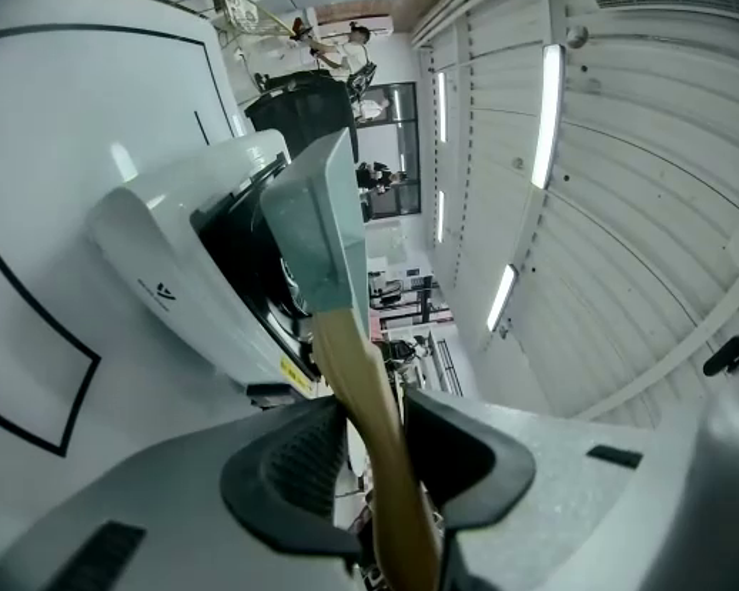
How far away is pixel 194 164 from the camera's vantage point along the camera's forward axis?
0.348 feet

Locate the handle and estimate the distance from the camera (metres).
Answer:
(374, 416), 0.092 metres

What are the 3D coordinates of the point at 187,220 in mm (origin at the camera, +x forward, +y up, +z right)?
(100, 43, -106)

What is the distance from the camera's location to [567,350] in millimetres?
1813

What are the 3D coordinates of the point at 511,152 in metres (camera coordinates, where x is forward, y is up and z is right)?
(2.099, 1.817, 1.784)

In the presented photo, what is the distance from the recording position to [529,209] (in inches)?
74.32

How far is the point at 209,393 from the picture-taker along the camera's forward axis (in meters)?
0.179

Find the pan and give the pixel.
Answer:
[317,239]

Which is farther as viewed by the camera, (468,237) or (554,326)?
(468,237)

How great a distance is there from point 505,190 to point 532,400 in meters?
3.011

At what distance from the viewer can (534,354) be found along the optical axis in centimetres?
242.2

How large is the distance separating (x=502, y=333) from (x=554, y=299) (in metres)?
0.853

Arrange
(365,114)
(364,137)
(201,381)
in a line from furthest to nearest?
(364,137), (365,114), (201,381)

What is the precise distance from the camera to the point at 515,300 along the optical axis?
2.753 meters

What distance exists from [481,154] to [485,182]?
0.443 metres

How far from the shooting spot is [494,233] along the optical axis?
301.8cm

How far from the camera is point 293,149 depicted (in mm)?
1156

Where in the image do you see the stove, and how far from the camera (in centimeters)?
[183,281], 11.2 centimeters

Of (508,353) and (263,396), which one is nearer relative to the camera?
(263,396)

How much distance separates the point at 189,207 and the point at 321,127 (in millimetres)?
1302
